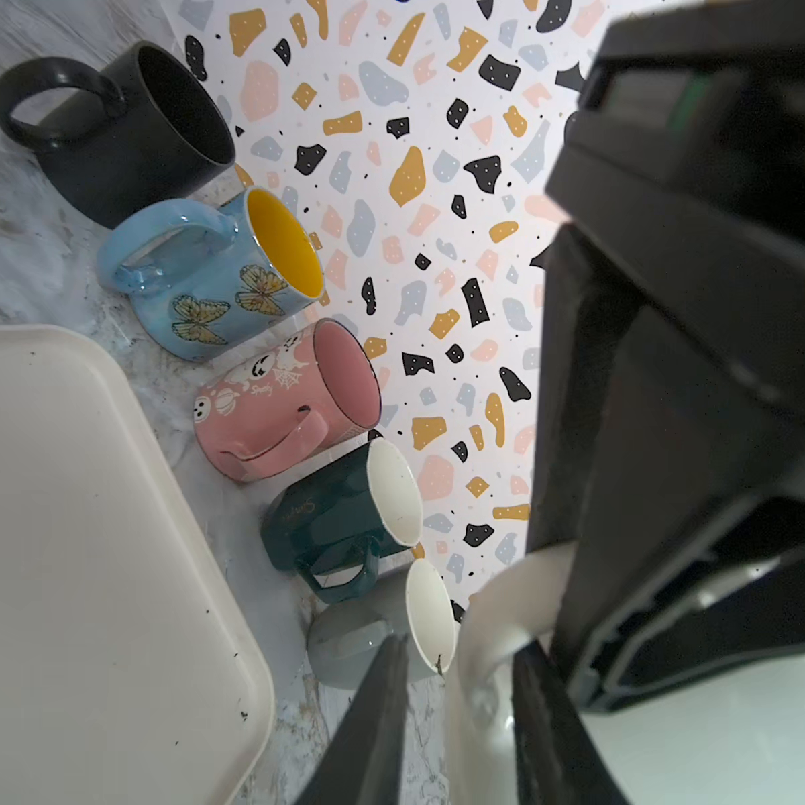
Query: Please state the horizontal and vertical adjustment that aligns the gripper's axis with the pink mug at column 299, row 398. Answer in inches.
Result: 4.2 inches left / 2.1 inches down
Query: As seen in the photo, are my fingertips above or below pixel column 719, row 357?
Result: below
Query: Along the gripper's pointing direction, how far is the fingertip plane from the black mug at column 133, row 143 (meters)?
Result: 0.272 meters
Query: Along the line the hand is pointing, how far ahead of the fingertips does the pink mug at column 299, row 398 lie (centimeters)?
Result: 21.7 centimeters
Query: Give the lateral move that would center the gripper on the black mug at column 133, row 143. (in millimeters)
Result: 208 millimeters left
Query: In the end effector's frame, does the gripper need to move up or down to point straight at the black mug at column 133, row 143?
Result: up
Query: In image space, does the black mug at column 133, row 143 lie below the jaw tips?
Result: no
